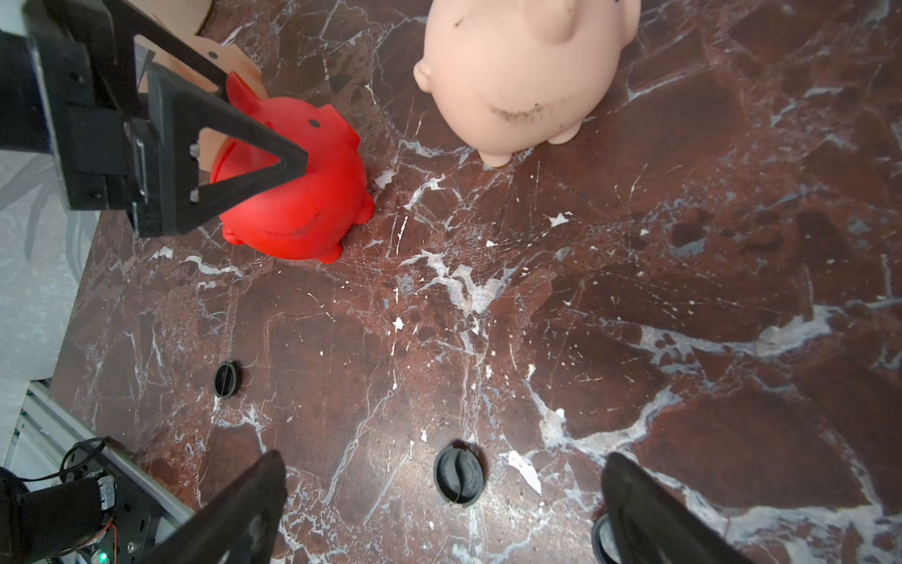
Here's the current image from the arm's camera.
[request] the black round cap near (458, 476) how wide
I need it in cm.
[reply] 3.5 cm
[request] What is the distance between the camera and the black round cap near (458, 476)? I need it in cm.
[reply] 22.1 cm
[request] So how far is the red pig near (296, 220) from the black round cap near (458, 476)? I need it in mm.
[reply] 203 mm
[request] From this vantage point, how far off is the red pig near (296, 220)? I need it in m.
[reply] 0.223 m
